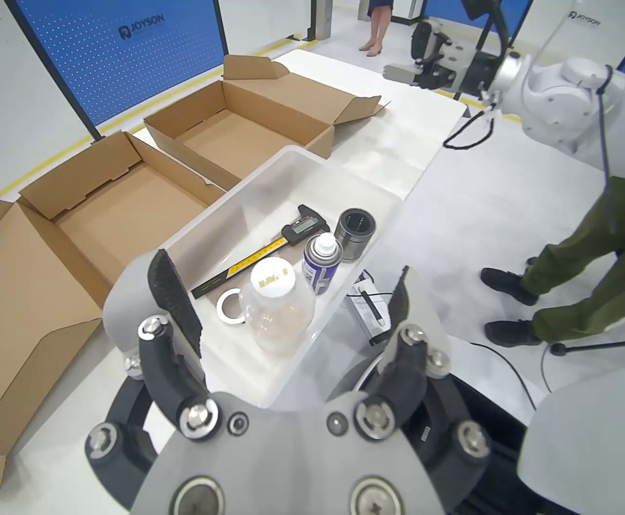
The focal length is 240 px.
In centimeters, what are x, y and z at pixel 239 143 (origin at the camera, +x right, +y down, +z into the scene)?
(-12.6, -25.8, 51.3)

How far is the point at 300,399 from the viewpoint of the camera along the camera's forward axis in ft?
3.067

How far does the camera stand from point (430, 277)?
1.183m

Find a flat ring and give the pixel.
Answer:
(230, 305)

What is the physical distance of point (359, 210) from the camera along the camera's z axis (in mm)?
328

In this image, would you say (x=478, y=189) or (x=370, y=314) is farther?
(x=478, y=189)

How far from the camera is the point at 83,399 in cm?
26.7

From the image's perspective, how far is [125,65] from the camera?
67.41 inches

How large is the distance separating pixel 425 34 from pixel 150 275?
534 mm

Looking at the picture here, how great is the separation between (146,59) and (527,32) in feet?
16.118

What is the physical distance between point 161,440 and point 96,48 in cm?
248.3

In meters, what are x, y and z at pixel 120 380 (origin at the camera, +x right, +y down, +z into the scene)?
(-0.220, 0.152, 0.281)

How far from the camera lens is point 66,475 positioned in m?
0.225

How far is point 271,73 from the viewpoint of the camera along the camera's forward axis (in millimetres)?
632

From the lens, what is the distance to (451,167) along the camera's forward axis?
5.294 feet

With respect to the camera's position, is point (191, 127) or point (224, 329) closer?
point (224, 329)

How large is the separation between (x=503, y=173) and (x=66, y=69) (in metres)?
3.158

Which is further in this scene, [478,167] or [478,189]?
[478,167]
